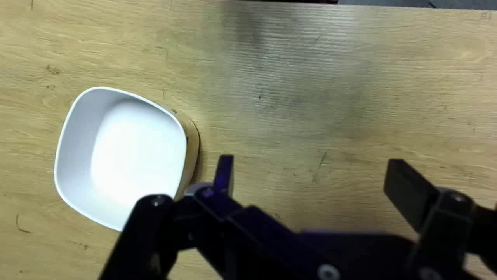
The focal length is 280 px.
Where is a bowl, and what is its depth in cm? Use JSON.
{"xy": [128, 145], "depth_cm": 42.5}
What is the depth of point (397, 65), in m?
0.357
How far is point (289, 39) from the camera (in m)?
0.380
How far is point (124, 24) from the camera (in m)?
0.424
